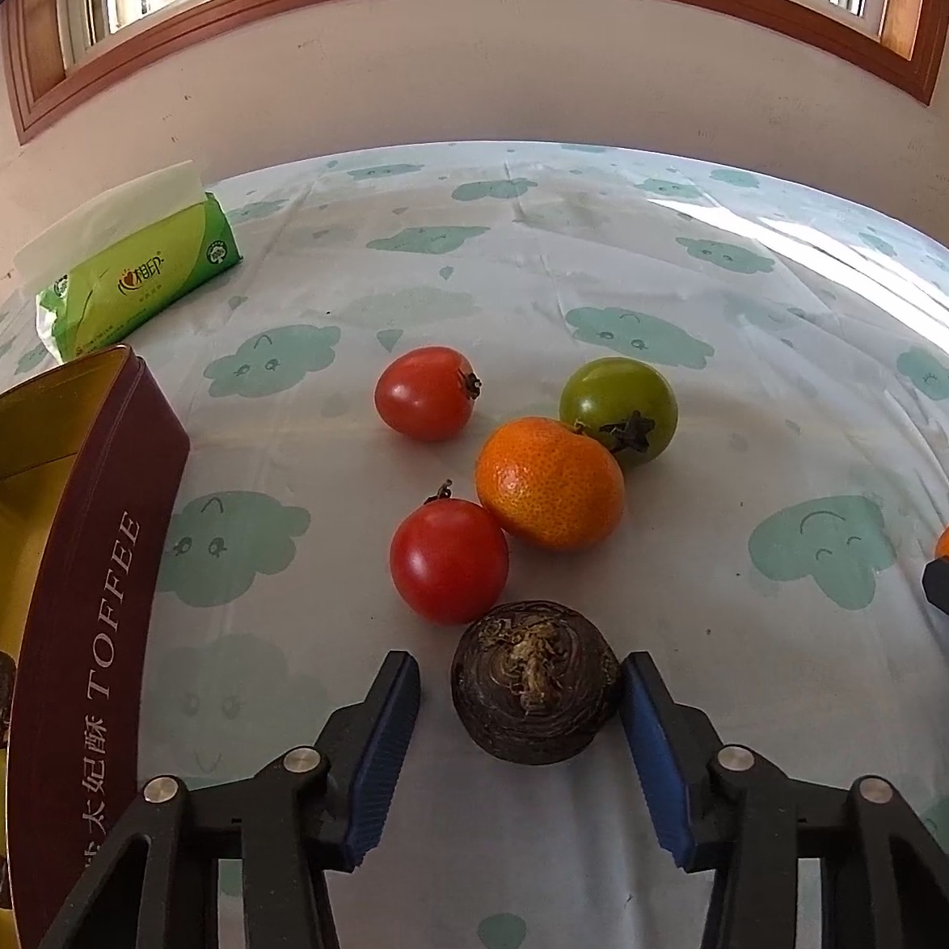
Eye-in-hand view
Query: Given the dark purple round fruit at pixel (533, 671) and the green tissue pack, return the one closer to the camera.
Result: In this photo, of the dark purple round fruit at pixel (533, 671) and the green tissue pack, the one closer to the camera is the dark purple round fruit.
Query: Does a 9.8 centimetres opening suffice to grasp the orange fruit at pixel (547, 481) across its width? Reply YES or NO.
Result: YES
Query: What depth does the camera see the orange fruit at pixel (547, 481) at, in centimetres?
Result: The orange fruit at pixel (547, 481) lies at roughly 12.0 centimetres from the camera.
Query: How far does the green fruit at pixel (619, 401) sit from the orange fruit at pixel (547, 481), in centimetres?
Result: The orange fruit at pixel (547, 481) and the green fruit at pixel (619, 401) sit about 4.0 centimetres from each other.
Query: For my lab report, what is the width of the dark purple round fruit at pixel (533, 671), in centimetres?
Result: The dark purple round fruit at pixel (533, 671) is roughly 3.7 centimetres across.
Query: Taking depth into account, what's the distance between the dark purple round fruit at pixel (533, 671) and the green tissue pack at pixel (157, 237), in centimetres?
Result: In the real scene, the dark purple round fruit at pixel (533, 671) and the green tissue pack at pixel (157, 237) are separated by 30.5 centimetres, point to point.
